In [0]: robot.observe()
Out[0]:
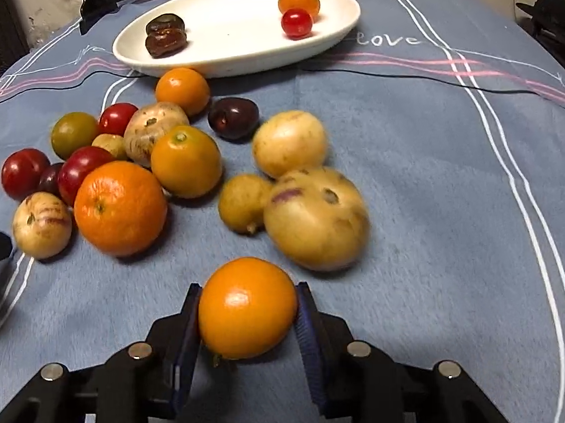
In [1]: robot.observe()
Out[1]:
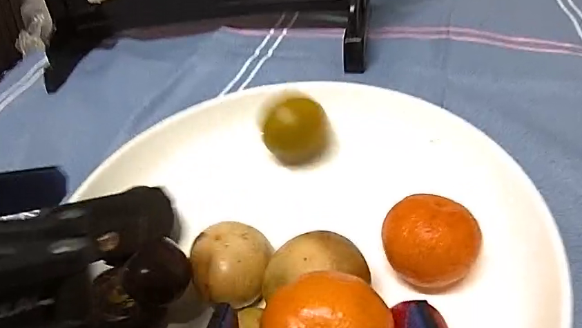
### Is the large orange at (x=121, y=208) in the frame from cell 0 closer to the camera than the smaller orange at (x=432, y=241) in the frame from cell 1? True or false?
true

